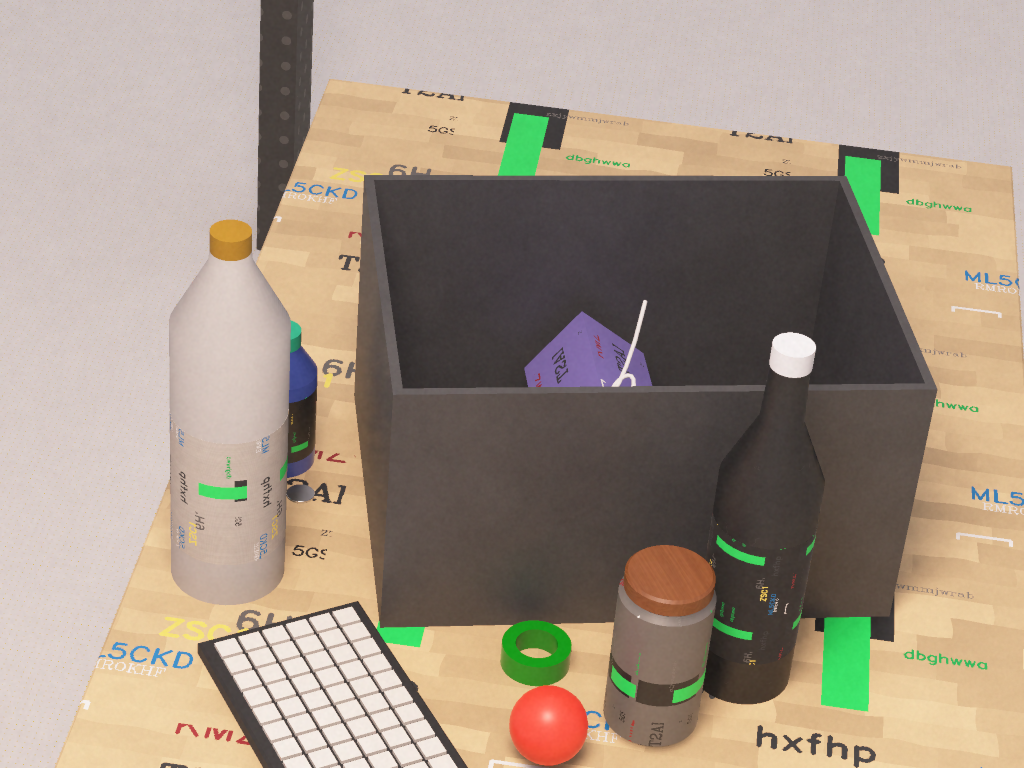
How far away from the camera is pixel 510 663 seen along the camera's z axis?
1871mm

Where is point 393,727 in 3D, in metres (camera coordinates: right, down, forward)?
(-0.085, 0.247, 1.805)

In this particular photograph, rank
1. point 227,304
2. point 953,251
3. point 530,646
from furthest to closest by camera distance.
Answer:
point 953,251, point 530,646, point 227,304

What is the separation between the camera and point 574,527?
6.160 ft

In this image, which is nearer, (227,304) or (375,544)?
(227,304)

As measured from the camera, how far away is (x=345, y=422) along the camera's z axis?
212.1 cm

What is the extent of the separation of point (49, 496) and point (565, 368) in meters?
1.53

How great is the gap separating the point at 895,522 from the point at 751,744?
21.0 cm

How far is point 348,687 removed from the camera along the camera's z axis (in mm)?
1833

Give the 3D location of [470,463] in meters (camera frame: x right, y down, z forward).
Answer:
(-0.030, 0.058, 1.830)

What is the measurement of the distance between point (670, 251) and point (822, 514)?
0.30m

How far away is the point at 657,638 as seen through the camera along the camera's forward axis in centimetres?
176.2

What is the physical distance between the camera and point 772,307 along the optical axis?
2142 millimetres

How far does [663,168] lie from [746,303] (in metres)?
0.40

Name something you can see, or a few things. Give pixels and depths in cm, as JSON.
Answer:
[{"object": "ball", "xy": [548, 725], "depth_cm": 177.1}, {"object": "bottle", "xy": [229, 426], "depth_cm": 182.2}]

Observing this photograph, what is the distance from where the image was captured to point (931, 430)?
2.17 metres

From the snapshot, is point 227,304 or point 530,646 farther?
point 530,646

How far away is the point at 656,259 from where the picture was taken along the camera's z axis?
2.10 metres
